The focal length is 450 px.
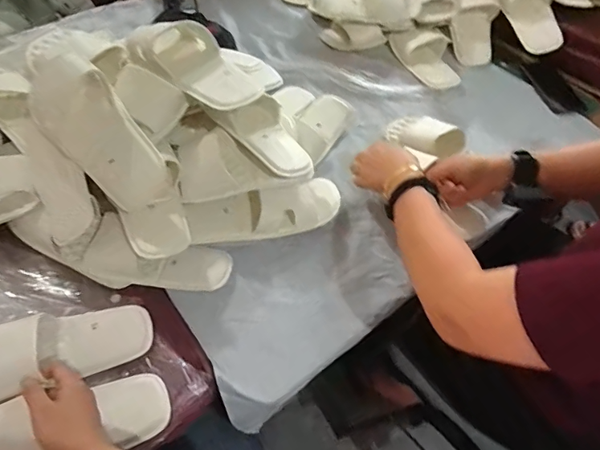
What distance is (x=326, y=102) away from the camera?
0.826 meters

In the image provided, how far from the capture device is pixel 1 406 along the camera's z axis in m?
0.482

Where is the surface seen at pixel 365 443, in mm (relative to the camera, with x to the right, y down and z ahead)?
(158, 524, 1078)

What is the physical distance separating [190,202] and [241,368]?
0.239m

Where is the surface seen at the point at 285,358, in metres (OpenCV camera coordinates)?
(-0.019, 0.177, 0.595)

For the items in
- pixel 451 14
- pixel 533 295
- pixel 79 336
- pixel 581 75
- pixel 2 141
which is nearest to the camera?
pixel 533 295

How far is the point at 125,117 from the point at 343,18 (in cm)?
56.0

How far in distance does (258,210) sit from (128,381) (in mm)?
280

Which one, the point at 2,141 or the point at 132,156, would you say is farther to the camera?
the point at 2,141

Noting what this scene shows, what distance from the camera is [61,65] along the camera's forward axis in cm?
63.4

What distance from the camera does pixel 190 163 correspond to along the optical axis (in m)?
0.634

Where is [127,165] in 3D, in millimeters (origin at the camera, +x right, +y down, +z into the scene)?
(-233, -81, 608)

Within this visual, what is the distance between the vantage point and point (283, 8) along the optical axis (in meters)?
1.056

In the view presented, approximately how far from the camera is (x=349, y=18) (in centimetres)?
95.3

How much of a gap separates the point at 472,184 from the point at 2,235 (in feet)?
2.240

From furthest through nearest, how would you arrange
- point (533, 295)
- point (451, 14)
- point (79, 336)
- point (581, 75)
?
1. point (451, 14)
2. point (581, 75)
3. point (79, 336)
4. point (533, 295)

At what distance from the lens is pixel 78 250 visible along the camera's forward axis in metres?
0.612

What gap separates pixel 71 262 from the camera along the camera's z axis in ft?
2.007

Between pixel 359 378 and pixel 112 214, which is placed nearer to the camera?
pixel 112 214

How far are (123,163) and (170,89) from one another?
0.391 feet

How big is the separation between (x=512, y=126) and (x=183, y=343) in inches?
28.51

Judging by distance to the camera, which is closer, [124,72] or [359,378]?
[124,72]

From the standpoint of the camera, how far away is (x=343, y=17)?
3.123ft
